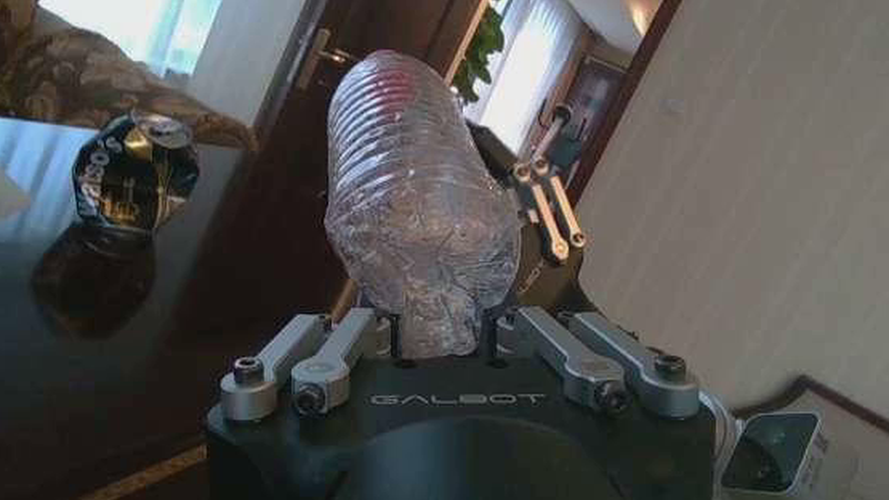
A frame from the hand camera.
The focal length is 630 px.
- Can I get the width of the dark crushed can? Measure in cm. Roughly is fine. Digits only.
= 10
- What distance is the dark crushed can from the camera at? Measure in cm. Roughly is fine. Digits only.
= 52
